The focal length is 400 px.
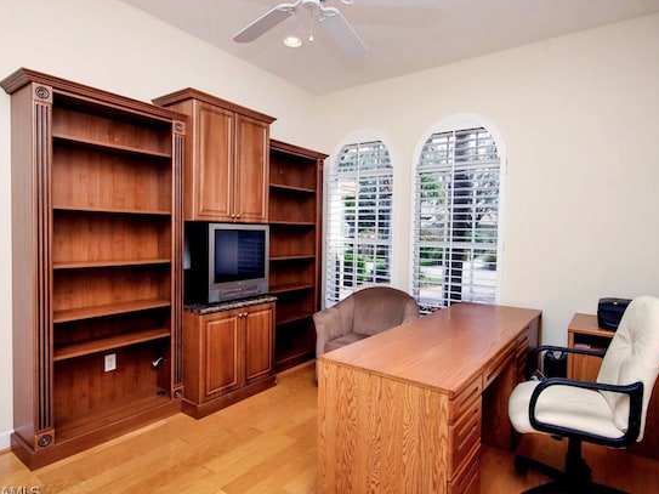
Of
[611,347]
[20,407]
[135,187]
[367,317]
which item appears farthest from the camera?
[367,317]

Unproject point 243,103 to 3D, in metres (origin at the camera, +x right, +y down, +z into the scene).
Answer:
(-0.85, -1.42, 4.00)

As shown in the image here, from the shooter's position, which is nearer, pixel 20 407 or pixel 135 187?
pixel 20 407

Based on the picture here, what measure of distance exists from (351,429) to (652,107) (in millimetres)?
3119

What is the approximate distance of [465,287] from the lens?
12.1ft

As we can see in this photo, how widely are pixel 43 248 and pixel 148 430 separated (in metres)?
1.42

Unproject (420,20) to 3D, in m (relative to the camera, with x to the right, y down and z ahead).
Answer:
(0.70, -1.74, 3.04)

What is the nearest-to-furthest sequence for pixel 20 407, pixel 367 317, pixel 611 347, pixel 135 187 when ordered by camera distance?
pixel 611 347, pixel 20 407, pixel 135 187, pixel 367 317

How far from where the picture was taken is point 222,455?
2526 mm

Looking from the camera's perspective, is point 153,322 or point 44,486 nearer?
point 44,486

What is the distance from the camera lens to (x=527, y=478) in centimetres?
224

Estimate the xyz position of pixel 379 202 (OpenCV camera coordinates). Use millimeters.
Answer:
(536, -479, 4237)

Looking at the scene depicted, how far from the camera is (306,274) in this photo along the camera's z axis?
458 centimetres

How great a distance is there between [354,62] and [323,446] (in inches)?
132

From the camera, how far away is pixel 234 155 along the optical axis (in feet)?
10.7

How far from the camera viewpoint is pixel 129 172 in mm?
3079

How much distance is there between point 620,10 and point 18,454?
500cm

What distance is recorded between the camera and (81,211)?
2776mm

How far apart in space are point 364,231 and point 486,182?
4.47 ft

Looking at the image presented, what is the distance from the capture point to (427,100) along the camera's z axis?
3.95 metres

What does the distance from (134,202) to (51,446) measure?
168cm

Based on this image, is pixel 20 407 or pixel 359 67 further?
pixel 359 67

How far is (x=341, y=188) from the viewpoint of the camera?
4.56 m
